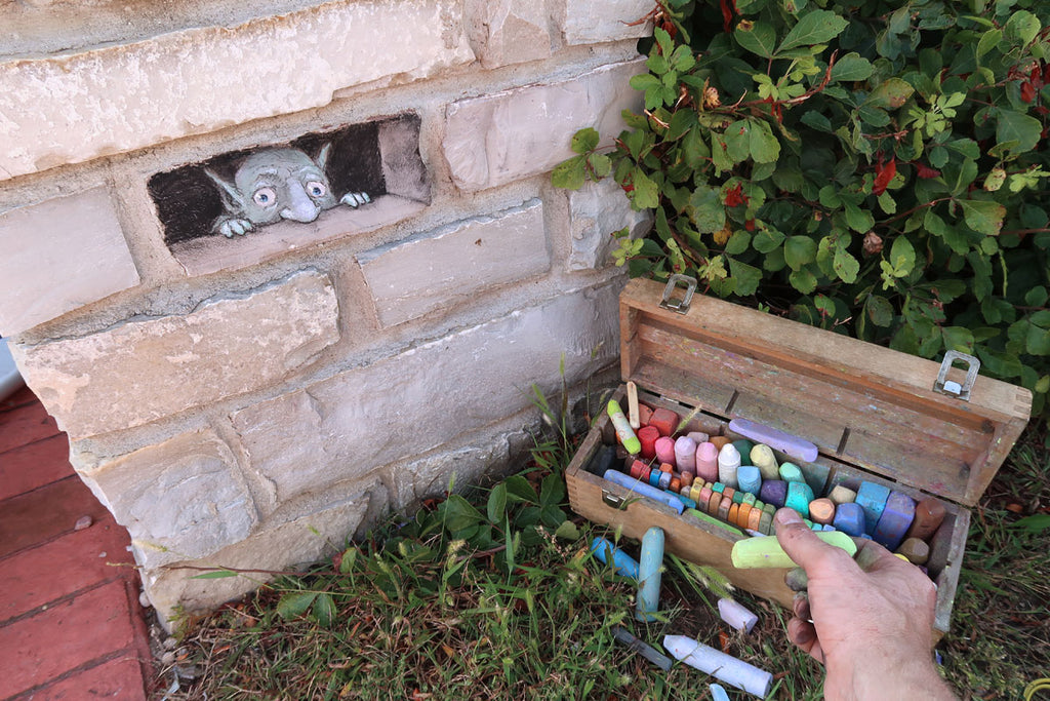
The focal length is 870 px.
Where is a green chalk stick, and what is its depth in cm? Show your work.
Position in the image: (777, 553)
Edges: (733, 557), (856, 543)
Apparent span = √((856 − 733)² + (557 − 543)²) = 124 px
Real span ≈ 9.9 cm
Distance = focal length × real span ÷ apparent span = 870 × 9.9 ÷ 124 = 69.5 cm
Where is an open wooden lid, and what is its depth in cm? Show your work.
Position in the image: (824, 389)
Edges: (619, 322), (1007, 452)
Apparent span = √((1007 − 619)² + (452 − 322)²) = 409 px
Real span ≈ 36.3 cm
Distance = focal length × real span ÷ apparent span = 870 × 36.3 ÷ 409 = 77.2 cm
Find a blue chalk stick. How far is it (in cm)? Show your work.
Position in the image: (650, 575)
Edges: (646, 621), (654, 526)
Apparent span = √((654 − 646)² + (621 − 526)²) = 95 px
Real span ≈ 8.6 cm
Distance = focal length × real span ÷ apparent span = 870 × 8.6 ÷ 95 = 78.8 cm
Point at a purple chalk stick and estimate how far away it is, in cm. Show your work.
Position in the image: (775, 439)
Edges: (730, 422), (816, 455)
Apparent span = √((816 − 730)² + (455 − 422)²) = 92 px
Real span ≈ 8.6 cm
Distance = focal length × real span ÷ apparent span = 870 × 8.6 ÷ 92 = 81.3 cm
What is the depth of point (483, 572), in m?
0.804
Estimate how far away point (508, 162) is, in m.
0.734
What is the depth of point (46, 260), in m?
0.602
